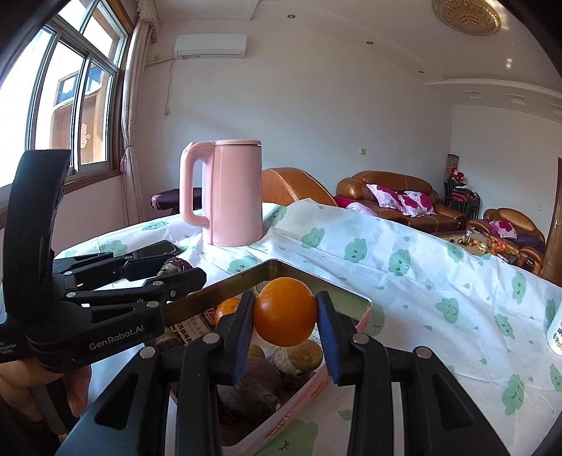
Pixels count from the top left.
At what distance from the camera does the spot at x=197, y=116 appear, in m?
1.897
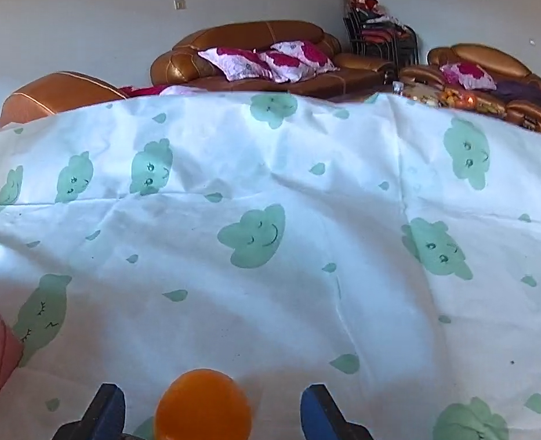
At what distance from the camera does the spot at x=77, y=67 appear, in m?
2.045
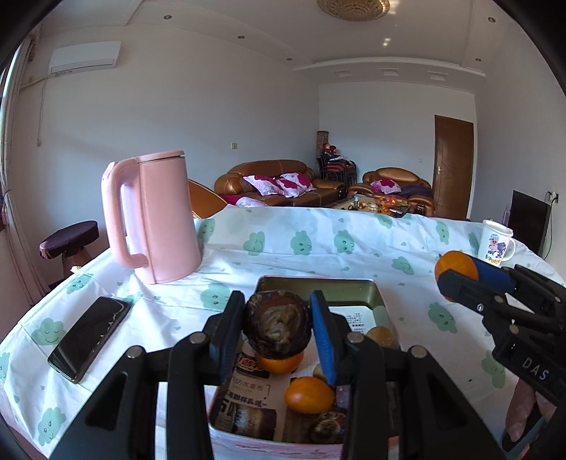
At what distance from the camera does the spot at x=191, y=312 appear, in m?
0.259
